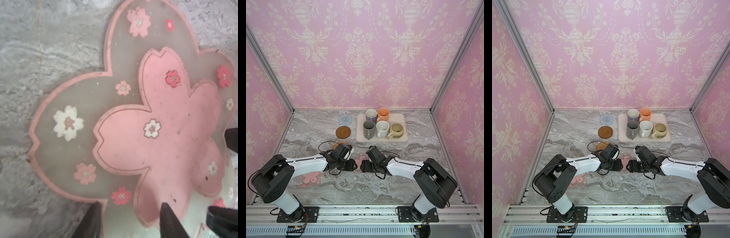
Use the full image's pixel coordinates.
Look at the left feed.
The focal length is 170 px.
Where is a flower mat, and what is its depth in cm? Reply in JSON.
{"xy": [155, 134], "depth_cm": 10.3}
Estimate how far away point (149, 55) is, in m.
0.100
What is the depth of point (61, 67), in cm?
8.2
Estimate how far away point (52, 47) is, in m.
0.079
